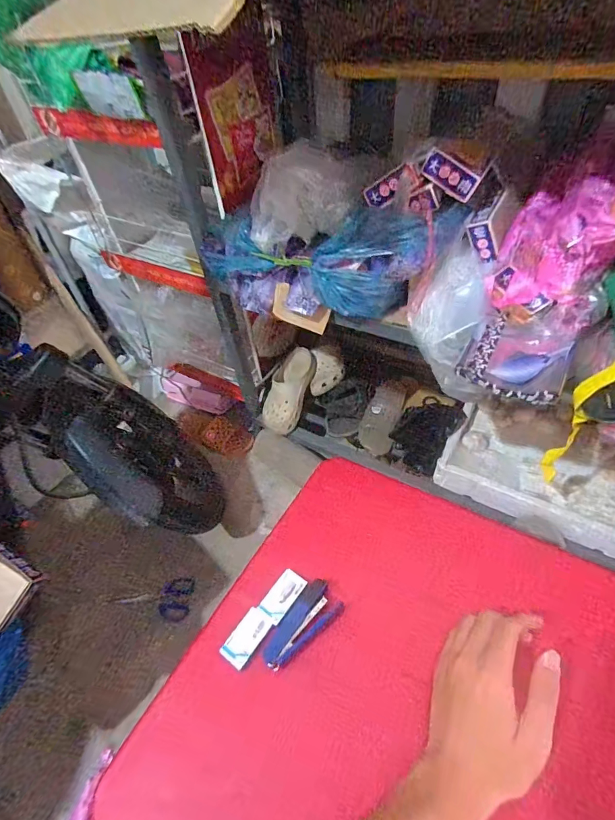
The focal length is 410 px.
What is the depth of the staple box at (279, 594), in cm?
45.0
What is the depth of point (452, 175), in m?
0.592
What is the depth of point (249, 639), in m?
0.424
